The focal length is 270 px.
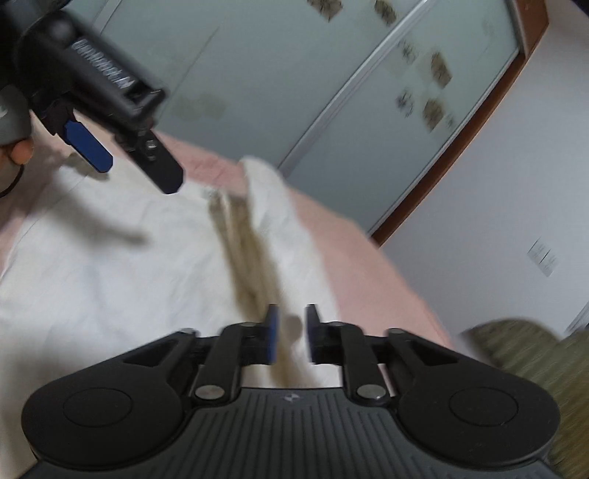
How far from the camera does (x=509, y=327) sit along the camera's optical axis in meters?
0.979

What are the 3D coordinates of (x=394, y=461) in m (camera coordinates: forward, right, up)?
(0.036, 0.018, -0.038)

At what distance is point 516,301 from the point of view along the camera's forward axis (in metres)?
1.020

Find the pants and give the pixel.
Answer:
[122, 280]

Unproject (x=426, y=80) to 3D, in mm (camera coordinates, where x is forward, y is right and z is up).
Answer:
(1022, 625, 805)

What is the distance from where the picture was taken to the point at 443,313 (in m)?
1.281

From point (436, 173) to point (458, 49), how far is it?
77.8cm

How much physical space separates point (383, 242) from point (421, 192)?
1.298 ft

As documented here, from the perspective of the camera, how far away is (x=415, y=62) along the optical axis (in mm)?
924

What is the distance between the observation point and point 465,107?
1248 mm

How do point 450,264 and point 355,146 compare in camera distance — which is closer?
point 355,146

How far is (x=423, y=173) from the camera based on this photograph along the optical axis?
4.923 feet

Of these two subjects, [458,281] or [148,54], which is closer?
[148,54]

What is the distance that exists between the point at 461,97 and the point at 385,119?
61.0 cm

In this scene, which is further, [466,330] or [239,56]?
[466,330]

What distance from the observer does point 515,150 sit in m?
1.158

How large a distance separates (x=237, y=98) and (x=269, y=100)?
0.115 metres

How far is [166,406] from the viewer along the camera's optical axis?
0.048 metres
